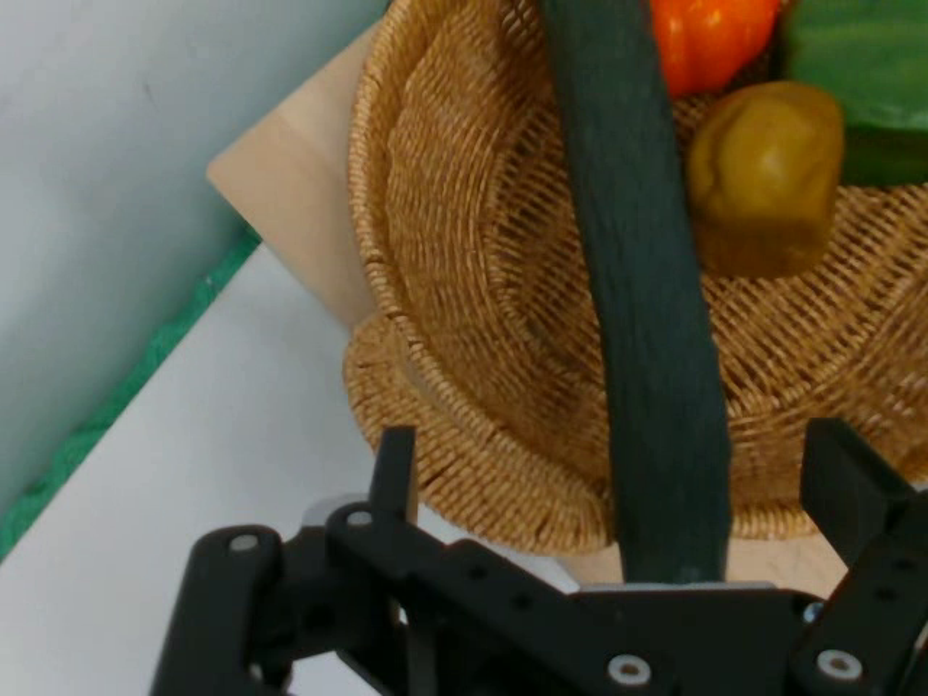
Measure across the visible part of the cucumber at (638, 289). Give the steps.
Physical size ≈ 3.3 cm
Edge pixels: (592, 296), (698, 281)
Size in the image = √((698 − 592)² + (296 − 281)²) = 107 px
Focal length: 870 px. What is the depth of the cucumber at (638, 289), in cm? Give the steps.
Distance from the camera = focal length × physical size / size in the image = 870 × 3.3 / 107 = 26.8 cm
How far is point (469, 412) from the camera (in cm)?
28.7
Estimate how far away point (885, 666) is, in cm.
9.3
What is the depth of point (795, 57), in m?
0.330
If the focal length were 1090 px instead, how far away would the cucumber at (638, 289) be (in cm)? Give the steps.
Distance from the camera = focal length × physical size / size in the image = 1090 × 3.3 / 107 = 33.6 cm
